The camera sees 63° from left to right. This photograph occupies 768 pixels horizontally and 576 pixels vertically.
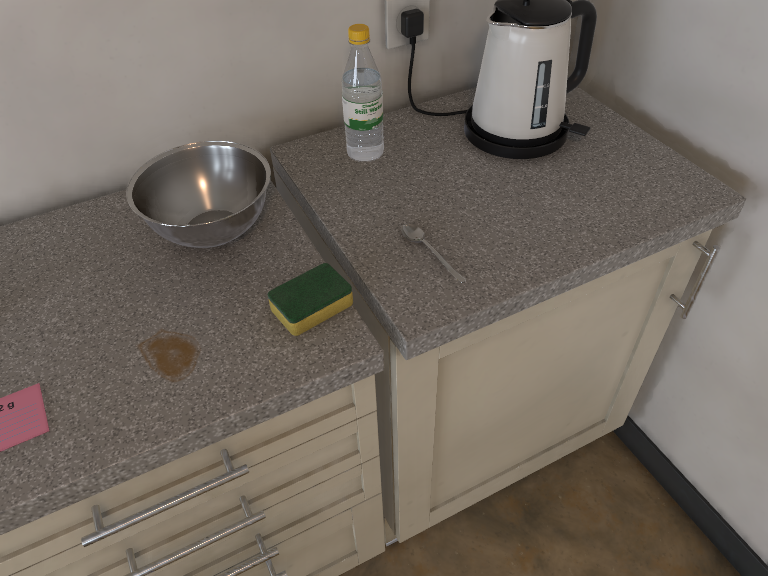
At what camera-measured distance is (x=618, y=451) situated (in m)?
1.60

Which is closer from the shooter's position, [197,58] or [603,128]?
[197,58]

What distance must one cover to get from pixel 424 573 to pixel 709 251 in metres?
0.91

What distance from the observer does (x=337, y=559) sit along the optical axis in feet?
4.01

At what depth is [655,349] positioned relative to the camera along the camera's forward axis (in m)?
1.27

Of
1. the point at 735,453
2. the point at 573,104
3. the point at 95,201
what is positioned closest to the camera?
the point at 95,201

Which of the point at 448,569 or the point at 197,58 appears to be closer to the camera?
the point at 197,58

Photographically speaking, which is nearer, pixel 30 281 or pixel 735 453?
pixel 30 281

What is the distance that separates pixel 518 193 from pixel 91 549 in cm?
78.5

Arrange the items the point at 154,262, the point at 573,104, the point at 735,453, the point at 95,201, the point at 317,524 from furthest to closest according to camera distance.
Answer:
the point at 735,453 > the point at 573,104 > the point at 317,524 > the point at 95,201 > the point at 154,262

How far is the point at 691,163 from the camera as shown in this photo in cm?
103.7

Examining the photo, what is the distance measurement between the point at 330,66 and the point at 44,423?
0.70 m

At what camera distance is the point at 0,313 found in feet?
2.76

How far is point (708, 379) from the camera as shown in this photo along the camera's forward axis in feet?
4.20

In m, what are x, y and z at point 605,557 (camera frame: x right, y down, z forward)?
(0.499, 0.608, 1.419)

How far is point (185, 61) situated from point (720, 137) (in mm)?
877

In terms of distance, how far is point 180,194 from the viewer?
0.96 metres

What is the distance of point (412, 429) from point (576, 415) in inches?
18.89

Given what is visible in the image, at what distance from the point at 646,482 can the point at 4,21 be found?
157.7cm

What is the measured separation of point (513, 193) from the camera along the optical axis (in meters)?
0.99

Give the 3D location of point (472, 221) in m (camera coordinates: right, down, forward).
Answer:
(0.133, -0.100, 0.948)

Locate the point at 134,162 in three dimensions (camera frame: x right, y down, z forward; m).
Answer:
(-0.404, -0.203, 1.018)

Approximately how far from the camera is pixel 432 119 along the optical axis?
115.2 cm
